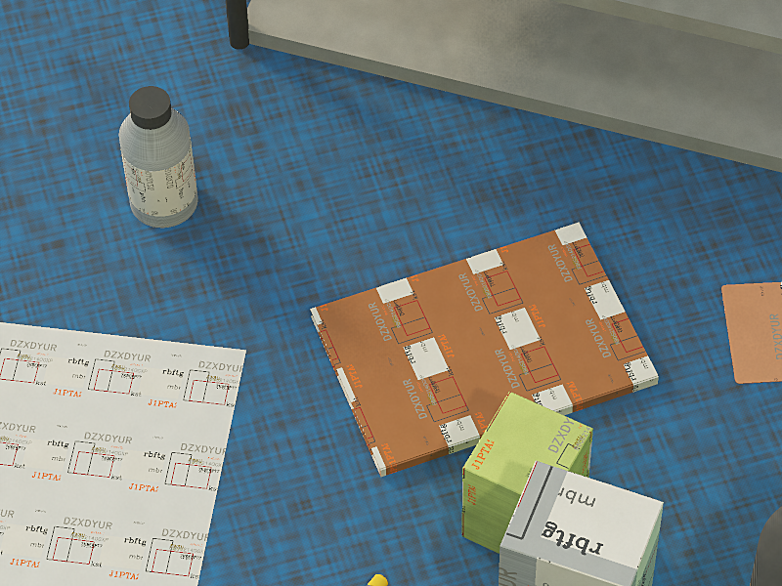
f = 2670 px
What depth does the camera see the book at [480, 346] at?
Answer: 194 centimetres
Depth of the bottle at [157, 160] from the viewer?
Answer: 194 centimetres
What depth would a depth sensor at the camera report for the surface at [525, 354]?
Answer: 193 centimetres
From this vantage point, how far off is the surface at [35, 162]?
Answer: 205 centimetres
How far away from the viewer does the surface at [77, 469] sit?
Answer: 190 centimetres
